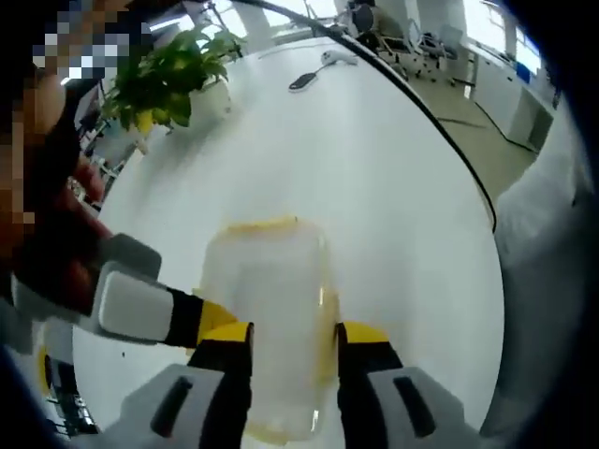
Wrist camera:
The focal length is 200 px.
Report the point-to-point distance between the spot at pixel x=269, y=146 and the spot at pixel x=246, y=182.
A) 0.085 metres B) 0.022 metres C) 0.043 metres D) 0.011 metres
A
Please tell me the depth of the spot at pixel x=246, y=182 as seen from the camera.
A) 0.157 metres B) 0.293 metres
B
Range to the spot at pixel x=227, y=111?
A) 0.413 metres B) 0.249 metres C) 0.684 metres D) 0.150 metres
A
For this image, determine the depth of the spot at pixel x=373, y=115.
A) 0.602 metres B) 0.145 metres C) 1.227 metres D) 0.296 metres
D
Find the depth of the spot at pixel x=269, y=146.
A) 0.322 metres B) 0.572 metres C) 1.014 metres
A
